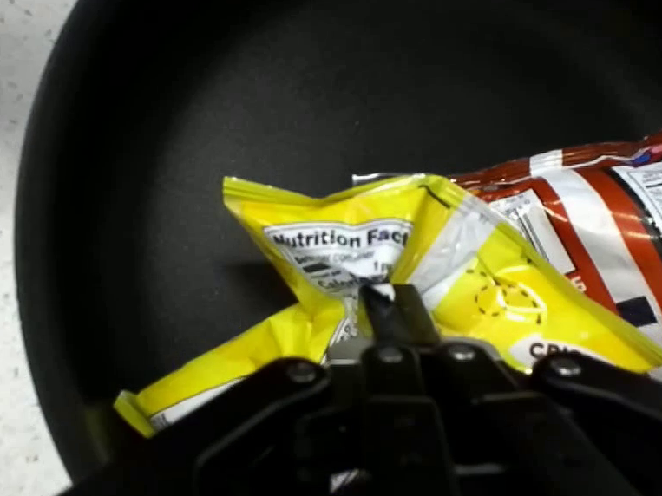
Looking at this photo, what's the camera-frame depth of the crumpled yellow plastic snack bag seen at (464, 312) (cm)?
18.5 cm
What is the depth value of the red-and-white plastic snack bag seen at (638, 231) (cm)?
20.3 cm
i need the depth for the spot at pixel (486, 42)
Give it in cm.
25.7 cm
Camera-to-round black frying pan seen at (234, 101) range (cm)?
22.7 cm
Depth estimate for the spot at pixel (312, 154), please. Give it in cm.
23.5 cm
